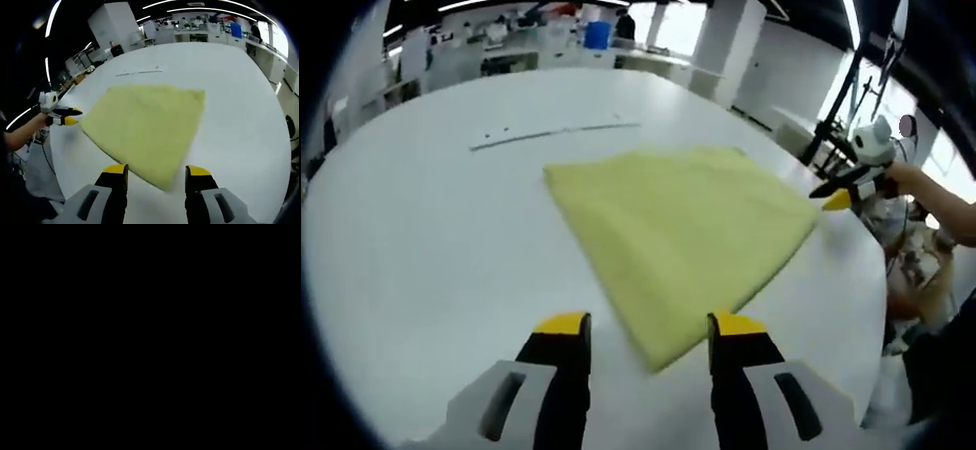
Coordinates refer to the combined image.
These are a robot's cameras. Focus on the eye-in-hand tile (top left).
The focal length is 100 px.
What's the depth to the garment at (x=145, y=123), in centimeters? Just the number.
20.6
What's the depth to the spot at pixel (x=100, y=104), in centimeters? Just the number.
32.8
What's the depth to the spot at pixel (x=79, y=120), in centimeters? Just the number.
32.9
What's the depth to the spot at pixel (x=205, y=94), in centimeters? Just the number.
21.3
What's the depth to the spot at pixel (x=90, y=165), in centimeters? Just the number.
18.3
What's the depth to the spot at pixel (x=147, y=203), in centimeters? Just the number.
11.2
